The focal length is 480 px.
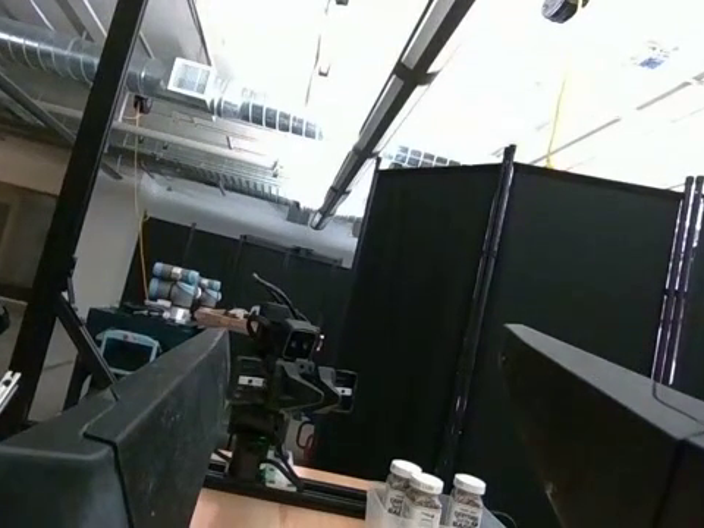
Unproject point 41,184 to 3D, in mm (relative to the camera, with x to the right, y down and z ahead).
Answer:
(-3037, -782, 4396)

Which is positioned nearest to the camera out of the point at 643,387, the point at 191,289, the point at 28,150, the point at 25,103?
the point at 643,387

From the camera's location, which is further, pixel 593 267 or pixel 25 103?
pixel 25 103

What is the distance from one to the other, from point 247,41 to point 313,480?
10.511ft

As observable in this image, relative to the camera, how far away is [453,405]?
1.454 m

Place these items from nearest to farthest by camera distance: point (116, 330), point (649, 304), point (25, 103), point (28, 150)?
point (649, 304) → point (116, 330) → point (25, 103) → point (28, 150)

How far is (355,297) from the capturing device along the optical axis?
1761 mm

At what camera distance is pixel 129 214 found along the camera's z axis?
14.939 feet

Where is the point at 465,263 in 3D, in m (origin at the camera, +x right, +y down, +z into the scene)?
(0.355, -0.002, 1.533)

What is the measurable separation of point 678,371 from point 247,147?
3.858 metres

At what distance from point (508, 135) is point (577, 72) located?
2.698 ft

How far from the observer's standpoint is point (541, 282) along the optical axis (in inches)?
57.72

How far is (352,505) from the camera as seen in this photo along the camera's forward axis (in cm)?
73.9

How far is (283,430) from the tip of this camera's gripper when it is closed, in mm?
667

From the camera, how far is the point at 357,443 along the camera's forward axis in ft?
5.317

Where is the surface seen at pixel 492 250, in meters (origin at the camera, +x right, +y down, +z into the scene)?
(0.424, -0.042, 1.488)

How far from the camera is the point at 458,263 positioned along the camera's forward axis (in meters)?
1.551

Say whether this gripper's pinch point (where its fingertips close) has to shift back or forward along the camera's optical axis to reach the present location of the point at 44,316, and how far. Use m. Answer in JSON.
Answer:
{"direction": "forward", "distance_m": 0.562}

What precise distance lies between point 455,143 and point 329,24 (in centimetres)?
146.4

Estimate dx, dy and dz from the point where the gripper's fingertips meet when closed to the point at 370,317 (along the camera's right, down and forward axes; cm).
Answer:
(5.9, 17.2, 159.6)

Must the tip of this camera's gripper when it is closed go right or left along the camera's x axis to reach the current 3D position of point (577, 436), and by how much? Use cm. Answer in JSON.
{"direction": "right", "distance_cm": 3.4}

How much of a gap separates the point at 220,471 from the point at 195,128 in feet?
13.703

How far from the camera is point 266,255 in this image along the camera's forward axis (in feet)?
13.624

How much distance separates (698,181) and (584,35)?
5.138ft

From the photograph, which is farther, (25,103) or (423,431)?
(25,103)

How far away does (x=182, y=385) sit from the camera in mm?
76

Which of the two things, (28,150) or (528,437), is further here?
(28,150)
